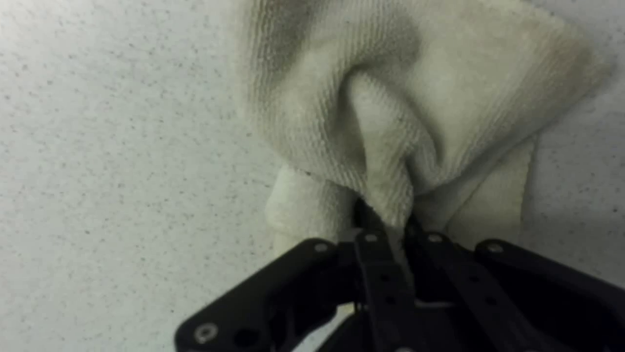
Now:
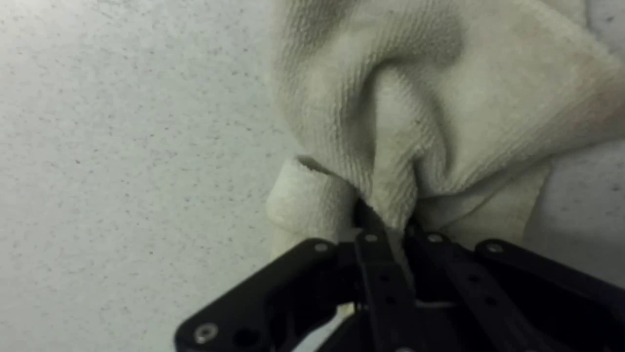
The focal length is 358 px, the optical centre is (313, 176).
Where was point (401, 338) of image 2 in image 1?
on the gripper
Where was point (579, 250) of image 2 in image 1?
[584, 266]
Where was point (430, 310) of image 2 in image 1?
on the gripper
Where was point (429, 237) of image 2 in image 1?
on the gripper
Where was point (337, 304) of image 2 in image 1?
on the gripper
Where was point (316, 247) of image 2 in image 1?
on the gripper
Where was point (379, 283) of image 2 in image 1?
on the gripper
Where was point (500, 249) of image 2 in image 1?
on the gripper
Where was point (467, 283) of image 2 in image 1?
on the gripper
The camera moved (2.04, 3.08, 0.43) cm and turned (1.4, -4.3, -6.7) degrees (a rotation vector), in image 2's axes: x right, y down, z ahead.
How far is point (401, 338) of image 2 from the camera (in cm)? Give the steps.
Match in image 1: it moves with the camera, so can't triangulate
Depth ≈ 7.4 cm
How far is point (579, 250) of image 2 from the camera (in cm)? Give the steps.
Match in image 1: (584, 266)
Lens distortion: small
Corrected for the turn = (584, 266) rotated by (-1.4, 4.3, 6.7) degrees = (617, 316)
Shift in y = 316 - 250 = 66 px
Pixels from centre = 316 - 176 = 140 px
Depth = (focal length × move down - pixels from centre × move ahead) / shift = (358 × 3.08 - 140 × 0.43) / 66 = (1102.64 - 60.2) / 66 = 1042.44 / 66 = 15.8 cm
